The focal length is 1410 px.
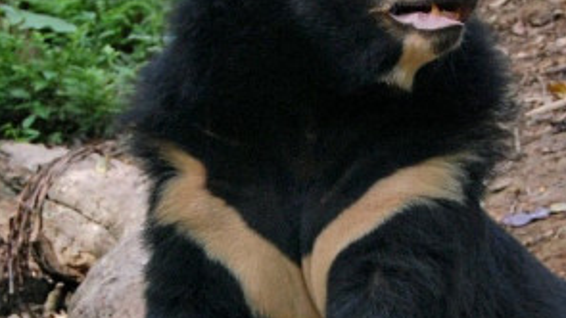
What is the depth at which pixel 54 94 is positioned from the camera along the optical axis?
30.6 ft

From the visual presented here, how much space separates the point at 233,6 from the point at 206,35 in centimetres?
10

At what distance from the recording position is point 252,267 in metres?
3.58

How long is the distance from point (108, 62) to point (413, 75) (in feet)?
20.6

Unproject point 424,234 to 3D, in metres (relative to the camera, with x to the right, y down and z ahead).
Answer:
(0.34, 0.18, 3.32)

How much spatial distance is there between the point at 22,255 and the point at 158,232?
3.21m

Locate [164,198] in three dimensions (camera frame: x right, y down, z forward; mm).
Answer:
(-312, 104, 3717)

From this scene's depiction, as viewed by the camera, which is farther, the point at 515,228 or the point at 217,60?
the point at 515,228

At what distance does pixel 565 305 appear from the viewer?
388 centimetres

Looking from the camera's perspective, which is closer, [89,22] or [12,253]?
[12,253]

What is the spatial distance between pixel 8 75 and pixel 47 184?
312 centimetres

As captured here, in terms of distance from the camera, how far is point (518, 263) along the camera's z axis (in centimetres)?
379

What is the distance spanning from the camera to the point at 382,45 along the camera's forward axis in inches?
142

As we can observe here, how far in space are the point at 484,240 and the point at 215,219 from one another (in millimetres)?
692

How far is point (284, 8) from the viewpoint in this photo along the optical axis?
12.3 feet

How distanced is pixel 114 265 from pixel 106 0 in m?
5.56

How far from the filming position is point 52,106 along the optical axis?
923 cm

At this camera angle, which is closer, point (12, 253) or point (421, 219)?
point (421, 219)

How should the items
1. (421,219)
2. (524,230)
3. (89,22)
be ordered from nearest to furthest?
1. (421,219)
2. (524,230)
3. (89,22)

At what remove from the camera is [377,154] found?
140 inches

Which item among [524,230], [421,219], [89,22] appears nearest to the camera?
[421,219]

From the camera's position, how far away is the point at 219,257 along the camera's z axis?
3.59m

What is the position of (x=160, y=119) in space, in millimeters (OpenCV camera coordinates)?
(-328, -104, 3794)
